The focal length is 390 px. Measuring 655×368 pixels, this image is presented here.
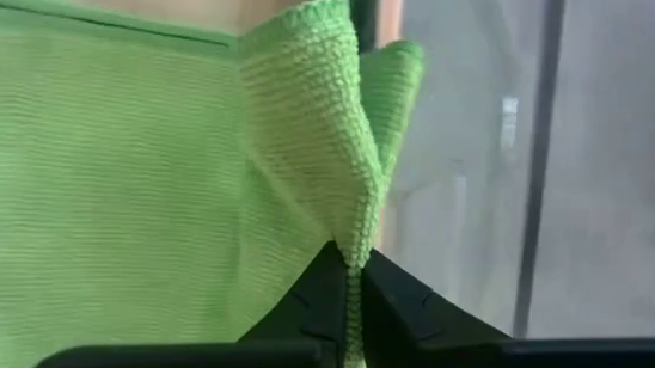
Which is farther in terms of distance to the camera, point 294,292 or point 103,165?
point 103,165

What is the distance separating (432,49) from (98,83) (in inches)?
6.29

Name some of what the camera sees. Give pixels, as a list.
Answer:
- lime green towel (352, 222)

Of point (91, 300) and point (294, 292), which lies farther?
point (91, 300)

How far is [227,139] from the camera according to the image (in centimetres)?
16.6

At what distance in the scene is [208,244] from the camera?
0.166m

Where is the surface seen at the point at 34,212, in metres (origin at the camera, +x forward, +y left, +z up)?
(0.145, 0.113, -0.011)

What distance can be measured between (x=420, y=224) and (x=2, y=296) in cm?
19.5

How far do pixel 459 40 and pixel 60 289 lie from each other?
225 millimetres

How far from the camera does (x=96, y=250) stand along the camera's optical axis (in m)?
0.153

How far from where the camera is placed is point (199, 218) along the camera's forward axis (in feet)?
0.540

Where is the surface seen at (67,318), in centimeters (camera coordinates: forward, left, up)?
(15.2, 10.5, -5.4)

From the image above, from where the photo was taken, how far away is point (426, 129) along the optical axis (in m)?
0.215

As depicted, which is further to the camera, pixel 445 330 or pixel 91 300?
pixel 91 300

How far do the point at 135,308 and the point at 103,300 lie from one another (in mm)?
13

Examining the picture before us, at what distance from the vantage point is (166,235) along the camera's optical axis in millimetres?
162

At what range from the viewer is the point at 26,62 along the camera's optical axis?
14.1 cm

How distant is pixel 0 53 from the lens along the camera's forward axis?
0.138 meters
